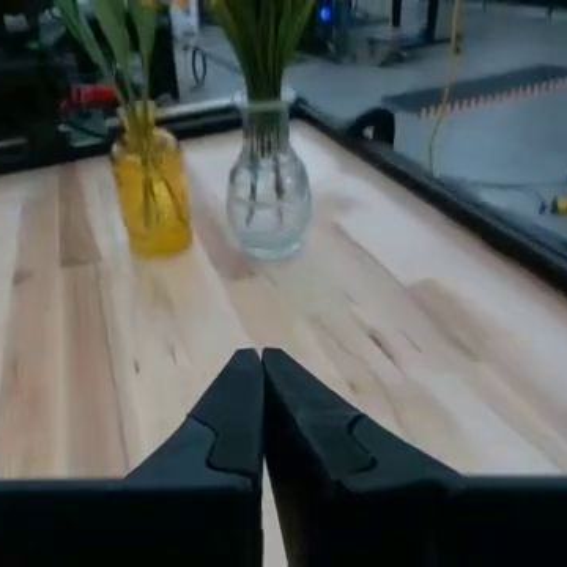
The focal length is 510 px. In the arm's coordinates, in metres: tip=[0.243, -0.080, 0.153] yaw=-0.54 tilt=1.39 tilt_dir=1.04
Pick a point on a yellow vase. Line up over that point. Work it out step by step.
Yellow vase: at (150, 199)
Going straight down, the gripper lands: below the picture
Offset right in the picture ≈ -0.070 m
Offset up in the picture ≈ 0.332 m
Picture right, in the arm's axes = (cos(yaw), sin(yaw)) = (cos(-0.54), sin(-0.54)) = (0.858, -0.514)
Picture up, in the arm's axes = (-sin(yaw), cos(yaw)) = (0.514, 0.858)
Move = offset right × picture right + offset up × picture up = -0.070 × (0.858, -0.514) + 0.332 × (0.514, 0.858) = (0.111, 0.321) m
Target = tip + move = (0.243, -0.080) + (0.111, 0.321) = (0.354, 0.241) m
Distance to move = √(0.111² + 0.321²) = 0.340 m
Lined up before the move (within 0.02 m)? 0.340 ≥ 0.02, so no
